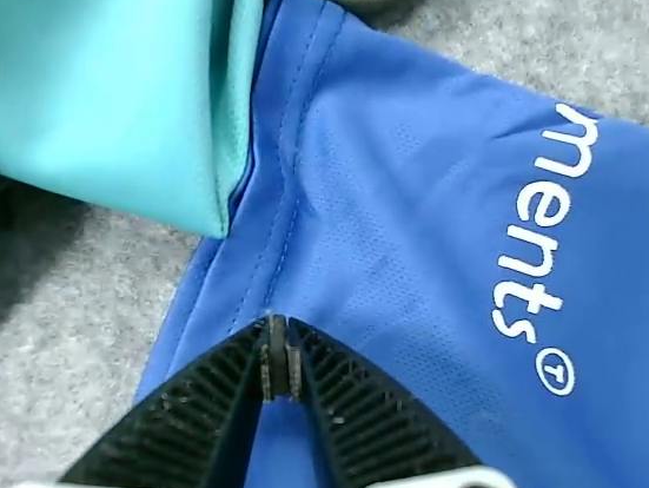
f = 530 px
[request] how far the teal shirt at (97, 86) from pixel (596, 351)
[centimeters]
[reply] ~13.3 cm
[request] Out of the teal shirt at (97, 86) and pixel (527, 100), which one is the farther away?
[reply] Pixel (527, 100)
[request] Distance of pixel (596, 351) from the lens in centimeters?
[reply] ~13.6 cm
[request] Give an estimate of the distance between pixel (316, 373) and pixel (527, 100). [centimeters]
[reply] ~9.0 cm
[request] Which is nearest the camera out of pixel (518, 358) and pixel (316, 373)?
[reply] Pixel (316, 373)
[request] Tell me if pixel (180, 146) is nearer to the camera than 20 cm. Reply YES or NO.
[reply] YES
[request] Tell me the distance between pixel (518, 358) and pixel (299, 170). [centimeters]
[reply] ~7.2 cm
